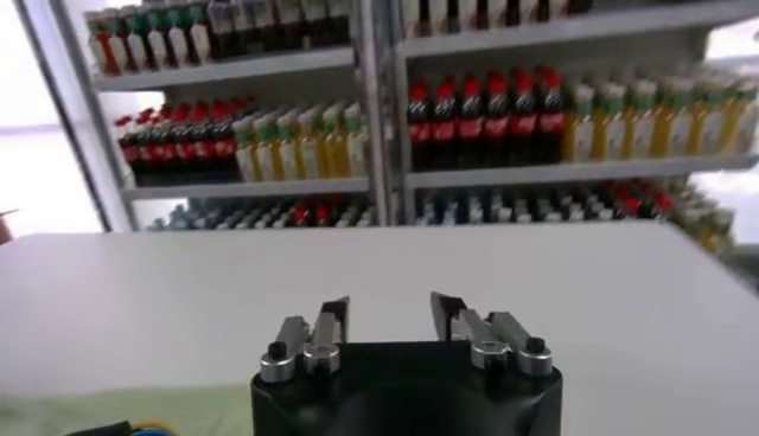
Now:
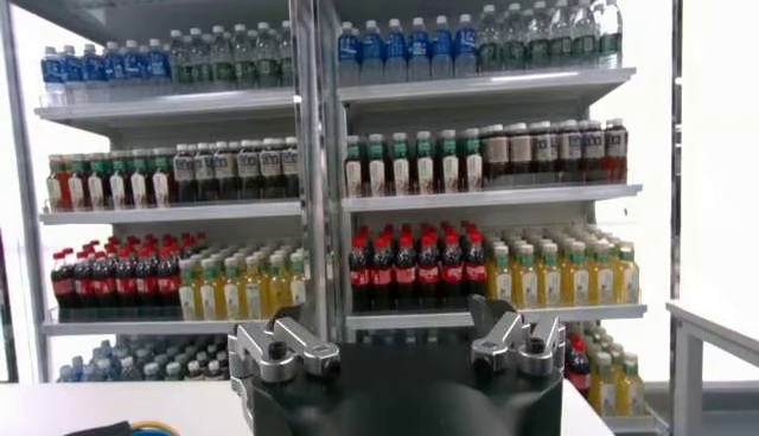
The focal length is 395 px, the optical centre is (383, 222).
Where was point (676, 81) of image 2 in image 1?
out of view
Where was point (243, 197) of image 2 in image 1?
[289, 47]
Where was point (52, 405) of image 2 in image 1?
[139, 251]
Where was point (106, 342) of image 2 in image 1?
[180, 207]
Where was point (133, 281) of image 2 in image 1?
[192, 145]
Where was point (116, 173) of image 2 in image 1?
[154, 29]
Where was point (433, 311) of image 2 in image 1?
[499, 167]
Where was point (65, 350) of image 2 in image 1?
[148, 212]
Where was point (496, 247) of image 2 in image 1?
[577, 92]
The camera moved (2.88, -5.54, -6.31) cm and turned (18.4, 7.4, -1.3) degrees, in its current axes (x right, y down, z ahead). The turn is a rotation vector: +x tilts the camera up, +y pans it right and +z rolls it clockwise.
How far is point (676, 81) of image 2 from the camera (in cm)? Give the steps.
Match in image 1: out of view, so can't triangulate
Depth by eye ≈ 98.8 cm
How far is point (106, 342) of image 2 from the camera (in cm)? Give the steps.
Match in image 1: (180, 207)
Lens distortion: small
Corrected for the turn = (180, 207) rotated by (-18.4, -7.4, 1.3) degrees = (99, 335)
Shift in x = 99 - 106 = -7 px, too small to triangulate
Depth by eye ≈ 146.2 cm
